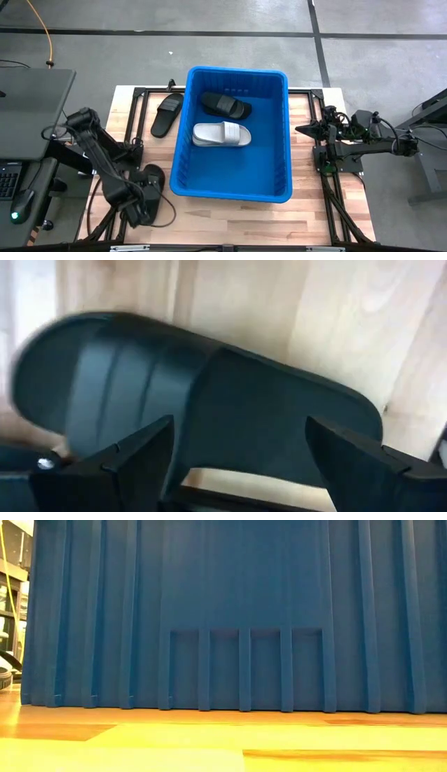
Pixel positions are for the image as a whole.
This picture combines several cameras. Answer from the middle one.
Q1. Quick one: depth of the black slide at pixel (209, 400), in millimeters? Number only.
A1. 153

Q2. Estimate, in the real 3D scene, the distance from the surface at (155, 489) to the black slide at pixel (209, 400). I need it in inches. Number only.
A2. 3.1

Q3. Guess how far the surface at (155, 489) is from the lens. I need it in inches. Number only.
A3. 3.2

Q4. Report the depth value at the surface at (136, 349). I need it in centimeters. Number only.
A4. 13.9

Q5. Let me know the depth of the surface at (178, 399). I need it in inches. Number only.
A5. 5.5

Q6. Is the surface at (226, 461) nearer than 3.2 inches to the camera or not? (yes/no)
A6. No.

